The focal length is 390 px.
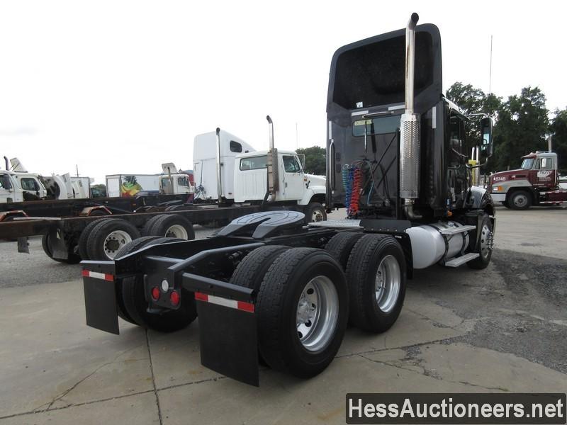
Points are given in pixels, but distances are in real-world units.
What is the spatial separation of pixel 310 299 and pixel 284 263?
0.53 m

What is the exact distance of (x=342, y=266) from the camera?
148 inches

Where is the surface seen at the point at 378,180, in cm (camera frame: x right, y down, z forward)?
(143, -47, 579)

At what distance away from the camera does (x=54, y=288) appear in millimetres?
5930

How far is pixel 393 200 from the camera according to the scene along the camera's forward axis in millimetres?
5664

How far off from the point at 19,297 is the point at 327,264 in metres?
4.84

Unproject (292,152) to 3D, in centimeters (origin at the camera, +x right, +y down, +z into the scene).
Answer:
(26, -179, 1152)

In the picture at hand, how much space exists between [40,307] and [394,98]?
5856 mm

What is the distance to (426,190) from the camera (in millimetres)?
5438

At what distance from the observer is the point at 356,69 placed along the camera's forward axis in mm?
6137

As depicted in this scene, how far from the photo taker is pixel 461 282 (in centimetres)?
582

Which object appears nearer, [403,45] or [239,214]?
[403,45]

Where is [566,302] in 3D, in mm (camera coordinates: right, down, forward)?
(3473, 1108, 4738)

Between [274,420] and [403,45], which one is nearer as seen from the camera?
[274,420]

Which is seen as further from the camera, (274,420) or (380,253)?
(380,253)

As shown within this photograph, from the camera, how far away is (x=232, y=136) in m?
12.7

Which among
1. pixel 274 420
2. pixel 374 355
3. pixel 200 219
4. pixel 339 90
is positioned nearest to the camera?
pixel 274 420

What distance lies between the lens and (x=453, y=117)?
577 centimetres

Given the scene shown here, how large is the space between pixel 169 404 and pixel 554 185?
898 inches

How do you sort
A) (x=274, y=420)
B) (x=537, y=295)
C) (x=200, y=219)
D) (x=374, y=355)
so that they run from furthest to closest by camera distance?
(x=200, y=219)
(x=537, y=295)
(x=374, y=355)
(x=274, y=420)

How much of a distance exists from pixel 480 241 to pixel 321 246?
11.9 feet

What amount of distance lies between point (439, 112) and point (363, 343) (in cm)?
338

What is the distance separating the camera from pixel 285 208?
1098 cm
